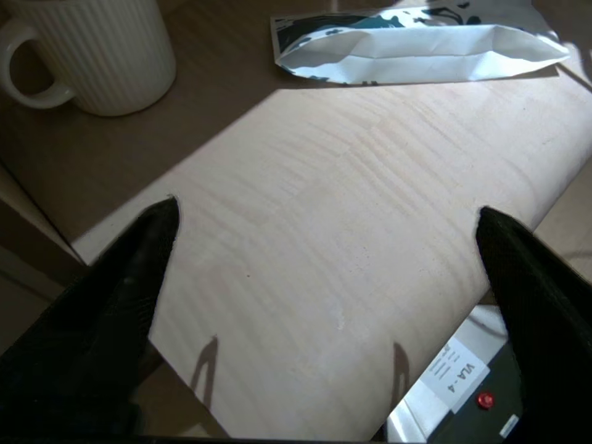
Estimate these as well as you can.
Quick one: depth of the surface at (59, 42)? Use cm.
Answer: 25.4 centimetres
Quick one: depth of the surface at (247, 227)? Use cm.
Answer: 26.4 centimetres
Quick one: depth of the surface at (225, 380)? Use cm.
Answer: 21.8 centimetres
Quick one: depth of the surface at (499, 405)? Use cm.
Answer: 66.7 centimetres
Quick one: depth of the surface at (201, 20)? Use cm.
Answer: 37.3 centimetres
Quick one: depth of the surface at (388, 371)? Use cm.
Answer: 22.2 centimetres
